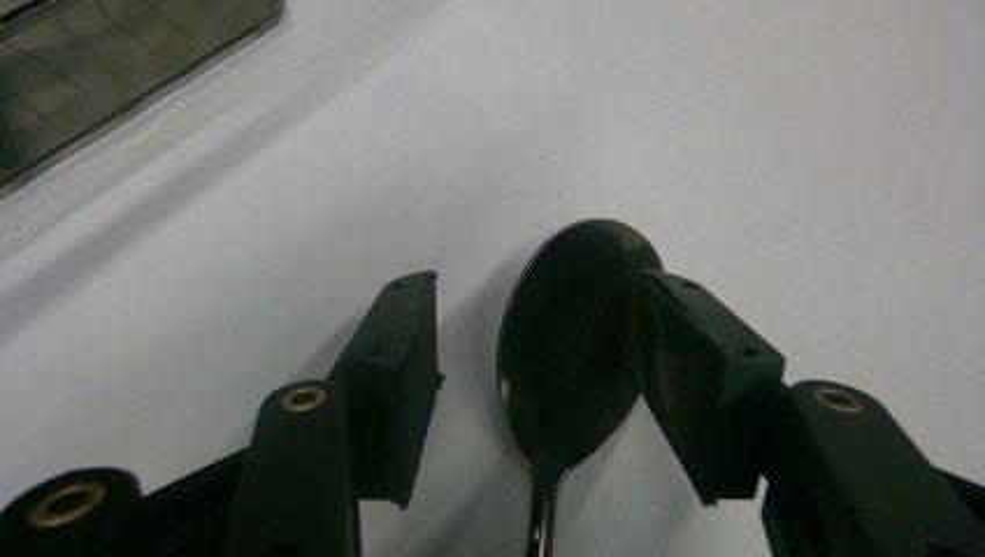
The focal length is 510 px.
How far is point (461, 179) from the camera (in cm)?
13.4
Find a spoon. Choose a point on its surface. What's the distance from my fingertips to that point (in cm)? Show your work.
Where the fingertips would meet: at (535, 311), depth ~ 11.4 cm
Spoon: at (570, 358), depth ~ 9.3 cm
Forward = object depth - fingertip depth = 9.3 - 11.4 = -2.1 cm
Right of the fingertips ~ 0.5 cm
Down from the fingertips ~ 0.7 cm
Straight-line distance = sqrt(forward**2 + right**2 + down**2) = sqrt((-2.1)**2 + 0.5**2 + 0.7**2) = 2.3 cm
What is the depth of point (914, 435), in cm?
11.7
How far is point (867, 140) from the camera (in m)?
0.154
